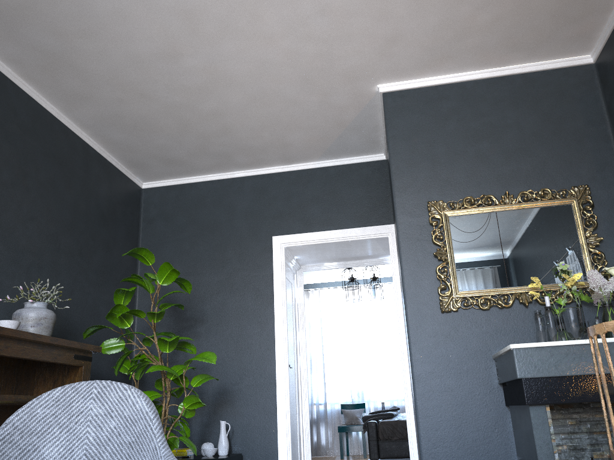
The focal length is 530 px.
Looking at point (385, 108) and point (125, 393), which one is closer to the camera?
point (125, 393)

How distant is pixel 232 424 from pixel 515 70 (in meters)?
3.62

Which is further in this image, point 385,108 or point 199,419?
point 199,419

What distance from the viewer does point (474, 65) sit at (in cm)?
382

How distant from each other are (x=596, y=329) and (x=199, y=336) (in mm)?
4063

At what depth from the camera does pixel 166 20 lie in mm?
3248

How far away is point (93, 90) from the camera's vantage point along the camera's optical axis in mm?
3892

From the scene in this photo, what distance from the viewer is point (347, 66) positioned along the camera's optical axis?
3.76 m

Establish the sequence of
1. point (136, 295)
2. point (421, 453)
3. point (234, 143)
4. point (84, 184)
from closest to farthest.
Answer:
point (421, 453) < point (84, 184) < point (234, 143) < point (136, 295)

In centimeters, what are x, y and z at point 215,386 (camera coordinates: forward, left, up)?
(471, 81, -131)

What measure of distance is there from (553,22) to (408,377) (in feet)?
9.29

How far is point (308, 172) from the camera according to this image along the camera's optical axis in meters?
5.18

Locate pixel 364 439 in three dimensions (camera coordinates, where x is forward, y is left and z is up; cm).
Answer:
(804, -87, -304)

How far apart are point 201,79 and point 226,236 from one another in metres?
1.72

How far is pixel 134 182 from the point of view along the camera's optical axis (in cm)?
530

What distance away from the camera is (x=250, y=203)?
519 centimetres

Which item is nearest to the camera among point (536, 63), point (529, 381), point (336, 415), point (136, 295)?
point (529, 381)

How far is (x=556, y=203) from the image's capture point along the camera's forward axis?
349cm

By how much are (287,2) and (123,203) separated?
271cm

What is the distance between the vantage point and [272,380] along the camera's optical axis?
15.2 ft

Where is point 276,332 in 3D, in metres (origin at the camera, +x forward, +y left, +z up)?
(4.72, 0.27, -0.83)

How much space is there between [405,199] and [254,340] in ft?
6.44
